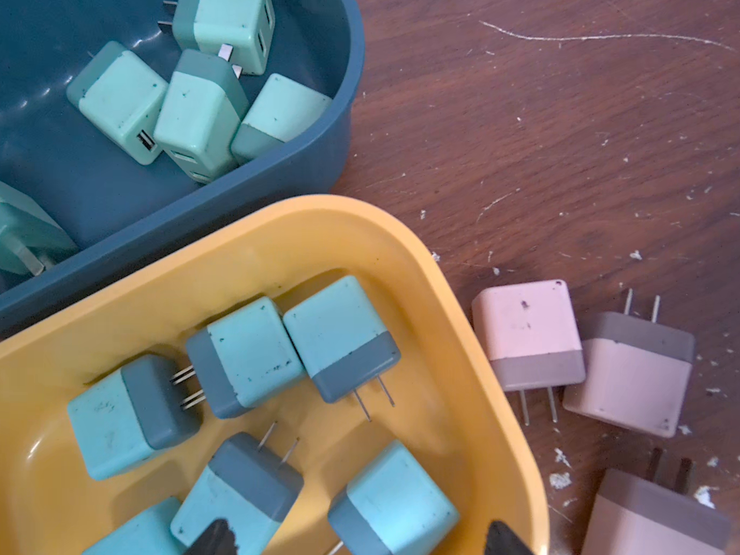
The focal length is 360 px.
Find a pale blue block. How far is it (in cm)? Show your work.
Location: (394, 492)
Edges: (373, 531), (433, 481)
Apparent span = sqrt((433 - 373)^2 + (531 - 481)^2) = 78 px
True span: about 3.1 cm
Distance = focal length * true span / apparent span = 360 * 3.1 / 78 = 14.3 cm
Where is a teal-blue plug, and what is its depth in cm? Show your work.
Location: (344, 342)
Edges: (310, 377), (387, 329)
Apparent span = sqrt((387 - 310)^2 + (377 - 329)^2) = 91 px
True span: about 4.0 cm
Distance = focal length * true span / apparent span = 360 * 4.0 / 91 = 15.8 cm
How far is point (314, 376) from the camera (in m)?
0.16
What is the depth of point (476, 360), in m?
0.12
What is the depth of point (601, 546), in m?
0.16
